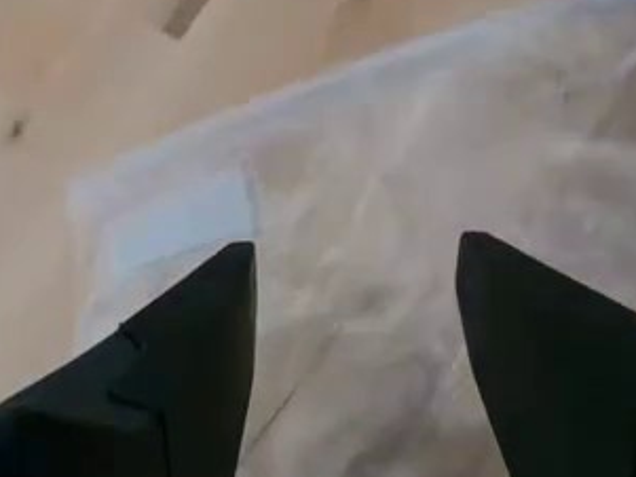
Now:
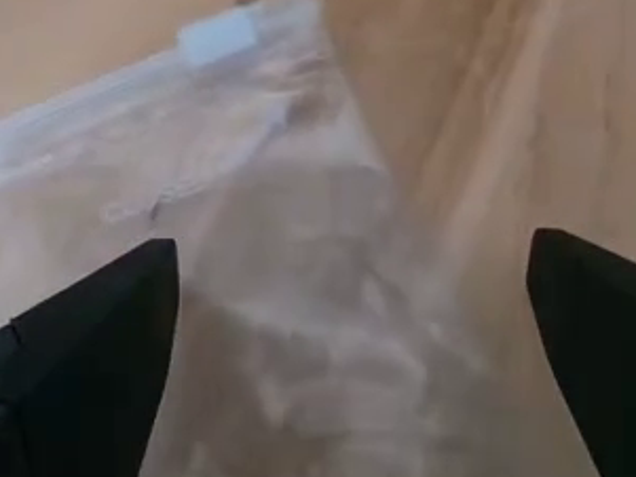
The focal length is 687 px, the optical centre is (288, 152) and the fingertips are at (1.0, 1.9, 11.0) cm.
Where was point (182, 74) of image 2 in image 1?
[590, 3]
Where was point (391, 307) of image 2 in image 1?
out of view
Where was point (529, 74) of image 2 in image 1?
out of view
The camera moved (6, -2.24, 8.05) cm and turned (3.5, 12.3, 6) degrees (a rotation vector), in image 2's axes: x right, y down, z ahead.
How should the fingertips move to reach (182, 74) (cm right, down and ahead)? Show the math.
Match in image 1: (590, 3)
Lens distortion: small
With the camera's turn undone = (590, 3) rotated by (-3.5, -12.3, -6) degrees = (411, 34)
Shift in x = 411 - 182 = 229 px
Pixels from centre = 411 - 288 = 123 px
Depth = (focal length × move right - pixels from centre × move ahead) / shift = (687 × 6 - 123 × 8.05) / 229 = (4122 - 990.15) / 229 = 3131.85 / 229 = 13.7 cm
Right of the camera = (x - centre x) × depth / focal length = (182 - 288) × 13.7 / 687 = -2.1 cm
Down from the camera = (y - centre y) × depth / focal length = (74 - 152) × 13.7 / 687 = -1.6 cm
From the fingertips = (right, down, depth) - fingertips = (-2.1, -1.6, 13.7) - (1.0, 1.9, 11.0) = (-3.1, -3.5, 2.7) cm
Between the fingers? no
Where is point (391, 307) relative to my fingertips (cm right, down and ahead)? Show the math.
Match in image 1: out of view, so can't triangulate
Depth ≈ 11.5 cm
Right of the camera = (x - centre x) × depth / focal length = (391 - 288) × 11.5 / 687 = 1.7 cm
Down from the camera = (y - centre y) × depth / focal length = (307 - 152) × 11.5 / 687 = 2.6 cm
From the fingertips = (right, down, depth) - fingertips = (1.7, 2.6, 11.5) - (1.0, 1.9, 11.0) = (0.7, 0.7, 0.5) cm
Between the fingers? yes
